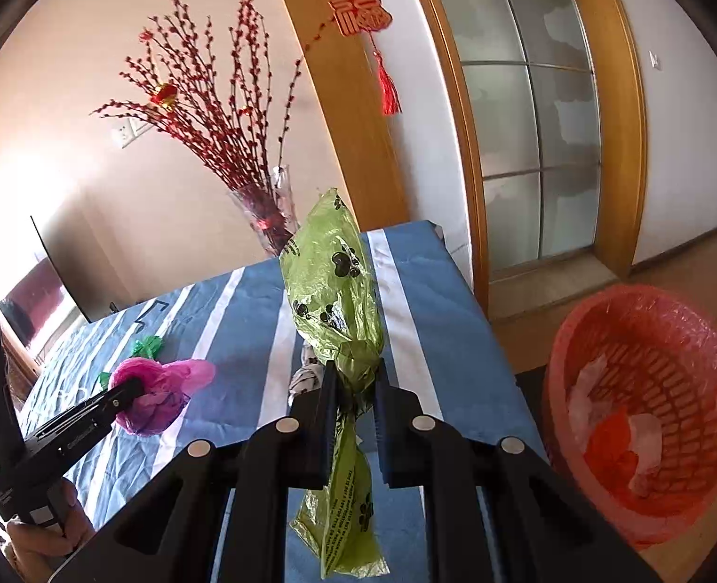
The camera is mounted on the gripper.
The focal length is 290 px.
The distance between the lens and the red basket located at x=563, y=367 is twenty-one centimetres.
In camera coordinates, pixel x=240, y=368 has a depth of thirty centimetres.
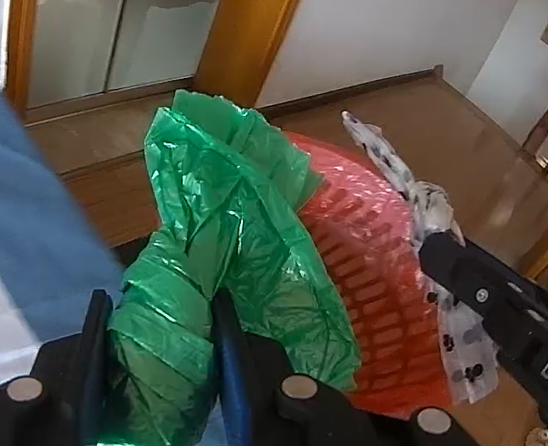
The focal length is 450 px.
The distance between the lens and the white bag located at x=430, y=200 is twenty centimetres.
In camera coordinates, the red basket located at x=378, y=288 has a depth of forty-seven centimetres.
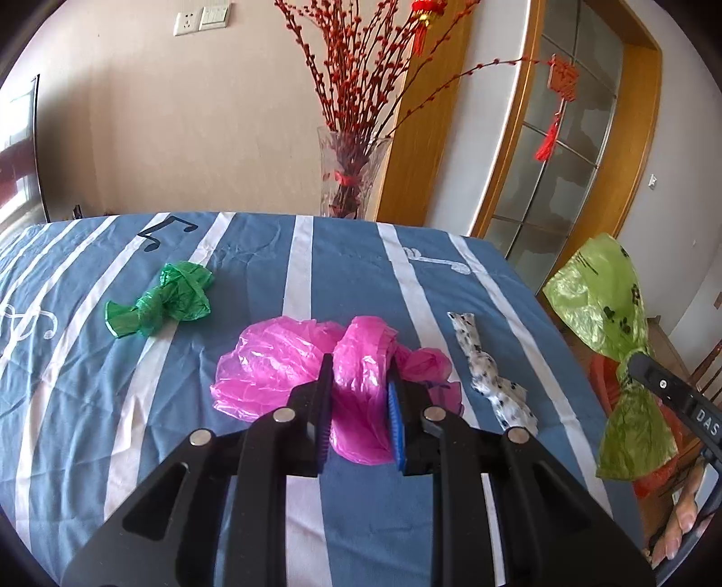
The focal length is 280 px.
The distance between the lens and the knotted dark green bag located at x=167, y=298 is twenty-three centimetres.
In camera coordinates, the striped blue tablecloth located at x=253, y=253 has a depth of thirty-four centimetres.
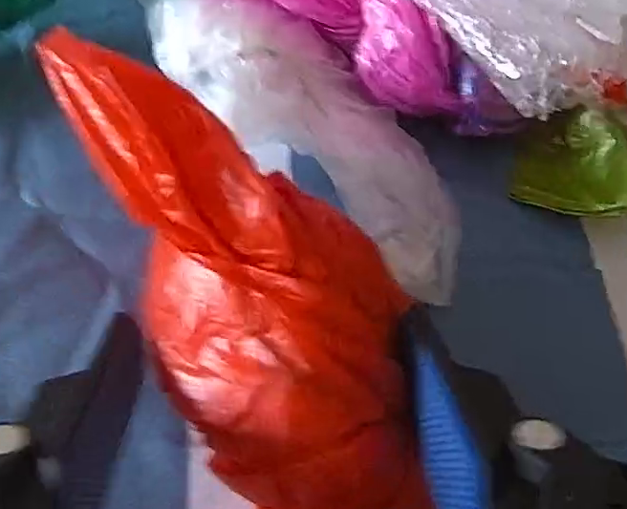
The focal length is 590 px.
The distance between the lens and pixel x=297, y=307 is ten centimetres.
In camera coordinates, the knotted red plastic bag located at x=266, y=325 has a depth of ten centimetres.
